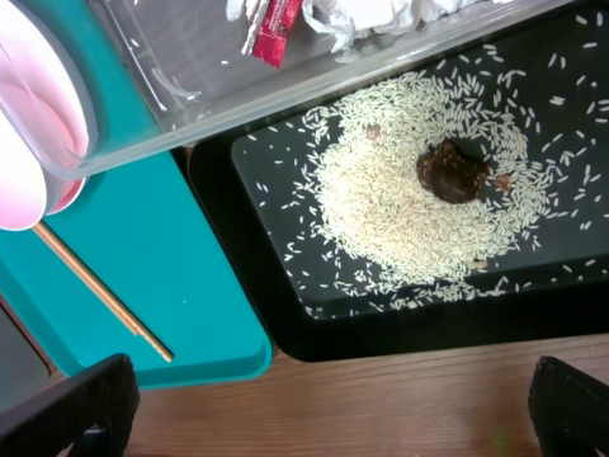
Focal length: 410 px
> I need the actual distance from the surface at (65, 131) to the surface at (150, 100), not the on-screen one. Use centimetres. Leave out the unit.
8.6
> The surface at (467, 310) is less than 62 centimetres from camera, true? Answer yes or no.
yes
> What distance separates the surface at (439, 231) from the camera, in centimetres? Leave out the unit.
27.8
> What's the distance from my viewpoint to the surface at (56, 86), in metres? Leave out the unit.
0.322
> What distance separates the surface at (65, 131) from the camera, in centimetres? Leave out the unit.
33.5
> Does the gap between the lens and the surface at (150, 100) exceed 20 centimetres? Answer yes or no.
yes
